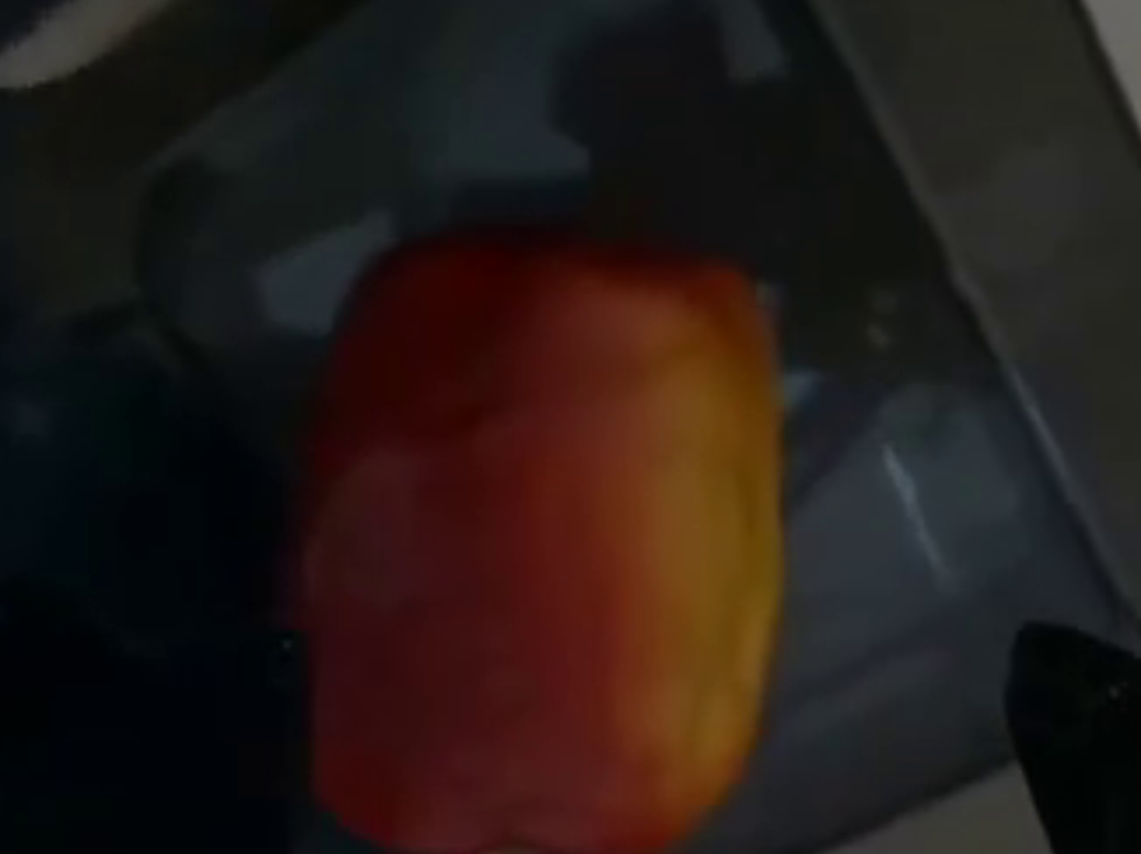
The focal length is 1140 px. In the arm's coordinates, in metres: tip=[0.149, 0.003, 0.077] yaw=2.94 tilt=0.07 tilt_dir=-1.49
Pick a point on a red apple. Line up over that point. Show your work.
Red apple: pixel (540, 547)
Going straight down, the gripper lands at: (669, 568)
Gap right in the picture ≈ -0.016 m
Gap up in the picture ≈ 0.002 m
Picture right, in the arm's axes = (cos(yaw), sin(yaw)) = (cos(2.94), sin(2.94)) = (-0.980, 0.200)
Picture up, in the arm's axes = (-sin(yaw), cos(yaw)) = (-0.200, -0.980)
Move = gap right * picture right + gap up * picture up = -0.016 * (-0.980, 0.200) + 0.002 * (-0.200, -0.980) = (0.015, -0.005) m
New position = tip + move = (0.149, 0.003) + (0.015, -0.005) = (0.164, -0.002) m
Length of the move = sqrt(0.015^2 + (-0.005)^2) = 0.016 m
Lined up already (within 0.02 m)? 0.016 < 0.02, so yes
